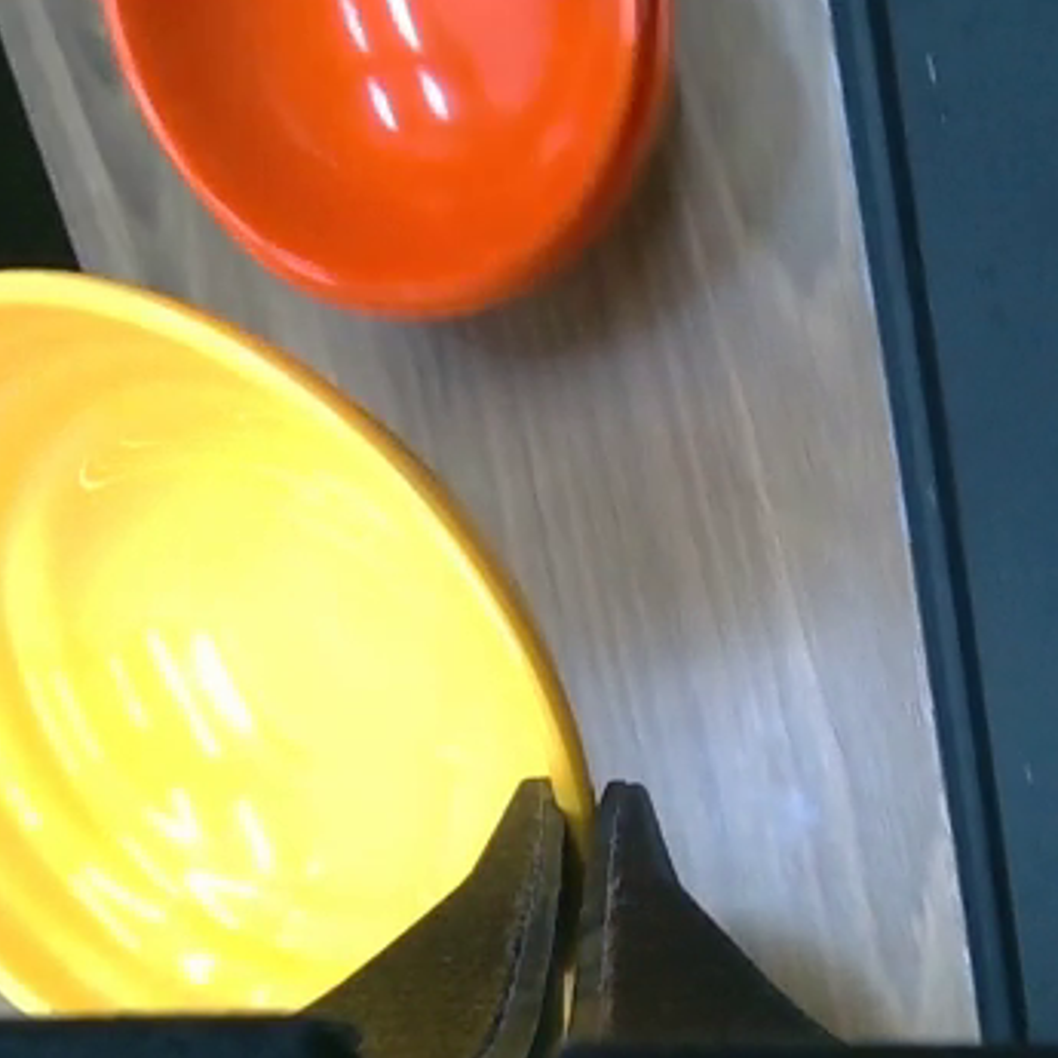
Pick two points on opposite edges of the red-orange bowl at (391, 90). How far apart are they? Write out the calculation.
True size: about 10.1 cm
Edges: (142, 110), (630, 110)
Size in the image = 630 - 142 = 488 px
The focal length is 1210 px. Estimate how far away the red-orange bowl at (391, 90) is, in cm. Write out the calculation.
Depth = focal length * true size / size in the image = 1210 * 10.1 / 488 = 25.0 cm
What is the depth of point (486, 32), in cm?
26.3
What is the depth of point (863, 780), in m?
0.31
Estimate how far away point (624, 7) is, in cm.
22.6
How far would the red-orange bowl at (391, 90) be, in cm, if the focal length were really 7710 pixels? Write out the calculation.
Depth = focal length * true size / size in the image = 7710 * 10.1 / 488 = 159.6 cm
